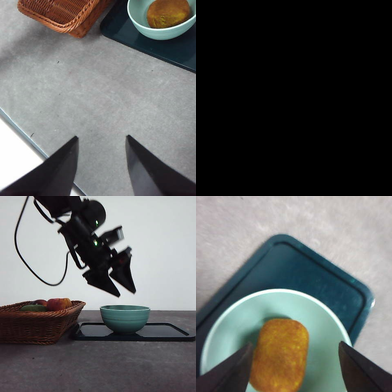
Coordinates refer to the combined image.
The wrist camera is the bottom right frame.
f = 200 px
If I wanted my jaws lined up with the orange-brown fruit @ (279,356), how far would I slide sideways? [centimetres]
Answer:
Left by 1.6 cm
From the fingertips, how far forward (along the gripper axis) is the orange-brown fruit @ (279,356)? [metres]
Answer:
0.036 m
